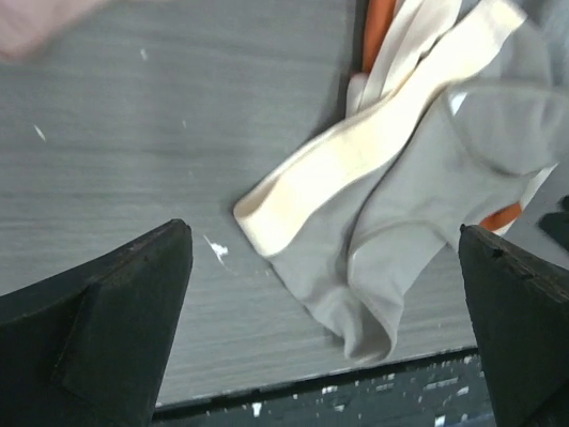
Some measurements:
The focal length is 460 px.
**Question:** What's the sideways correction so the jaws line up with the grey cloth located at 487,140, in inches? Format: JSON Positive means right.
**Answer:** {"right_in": 4.4}

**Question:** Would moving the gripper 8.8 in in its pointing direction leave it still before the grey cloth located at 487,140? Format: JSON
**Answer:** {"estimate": false}

